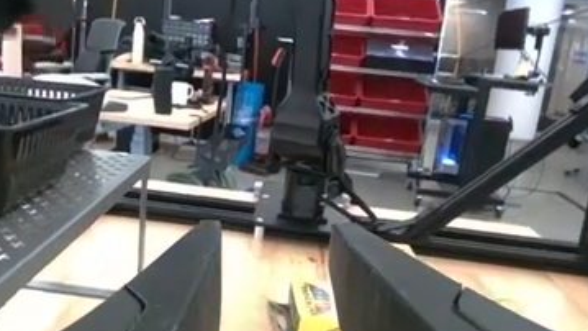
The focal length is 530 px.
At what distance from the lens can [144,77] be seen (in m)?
3.460

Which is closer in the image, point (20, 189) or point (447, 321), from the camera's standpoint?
point (447, 321)

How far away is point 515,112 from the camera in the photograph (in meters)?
4.121

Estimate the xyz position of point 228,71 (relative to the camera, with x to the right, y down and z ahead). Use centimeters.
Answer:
(-46.3, -65.5, 366.3)

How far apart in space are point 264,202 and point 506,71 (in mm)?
3491

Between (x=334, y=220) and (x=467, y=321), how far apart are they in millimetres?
643

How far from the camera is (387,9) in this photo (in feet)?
12.430

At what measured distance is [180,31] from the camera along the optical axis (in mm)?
3583

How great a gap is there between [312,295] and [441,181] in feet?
11.251

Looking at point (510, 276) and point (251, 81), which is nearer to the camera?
point (510, 276)

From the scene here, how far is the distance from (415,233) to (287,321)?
0.272m

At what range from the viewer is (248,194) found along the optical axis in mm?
807

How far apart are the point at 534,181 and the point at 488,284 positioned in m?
3.740

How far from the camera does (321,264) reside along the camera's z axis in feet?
2.048

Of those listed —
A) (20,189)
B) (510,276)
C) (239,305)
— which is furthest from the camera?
(510,276)

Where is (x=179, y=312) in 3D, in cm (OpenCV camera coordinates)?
(-1.5, 1.9, 6.7)

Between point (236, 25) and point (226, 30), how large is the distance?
0.170 m

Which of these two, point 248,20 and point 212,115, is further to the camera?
point 248,20

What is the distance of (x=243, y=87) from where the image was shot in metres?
3.606

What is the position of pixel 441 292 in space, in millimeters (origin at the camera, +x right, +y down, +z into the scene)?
(20, 17, 75)

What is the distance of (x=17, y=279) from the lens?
0.747ft

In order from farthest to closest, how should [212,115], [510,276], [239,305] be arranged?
[212,115] → [510,276] → [239,305]

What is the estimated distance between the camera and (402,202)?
137.74 inches
